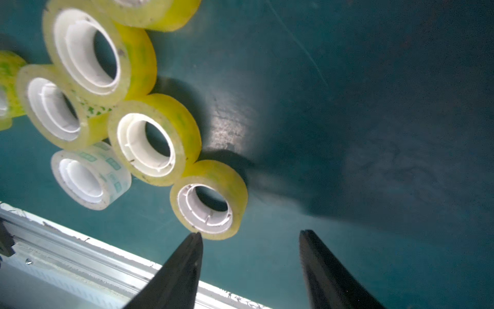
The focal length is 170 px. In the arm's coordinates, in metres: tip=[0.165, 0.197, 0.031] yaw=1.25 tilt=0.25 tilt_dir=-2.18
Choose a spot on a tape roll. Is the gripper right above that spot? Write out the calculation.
Tape roll: at (233, 187)
Spot straight below the gripper: (255, 214)
Offset right in the image ~ -0.011 m
Offset up in the image ~ 0.027 m
Image right, in the arm's axes = (cos(yaw), sin(yaw)) = (cos(1.25), sin(1.25)) = (0.315, 0.949)
Image up, in the arm's axes = (-sin(yaw), cos(yaw)) = (-0.949, 0.315)
Move = offset right * image right + offset up * image up = -0.011 * (0.315, 0.949) + 0.027 * (-0.949, 0.315) = (-0.029, -0.002) m
New position = tip + move = (0.165, 0.197) + (-0.029, -0.002) = (0.136, 0.195) m
Distance to move = sqrt((-0.029)**2 + (-0.002)**2) = 0.029 m
Lined up (within 0.02 m)? 0.029 >= 0.02, so no
